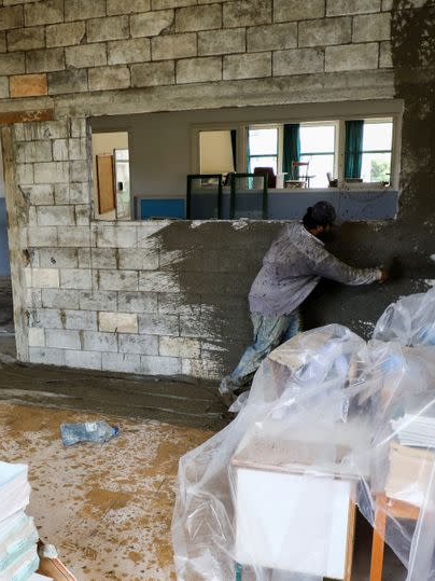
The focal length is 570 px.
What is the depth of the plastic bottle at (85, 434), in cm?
352.0
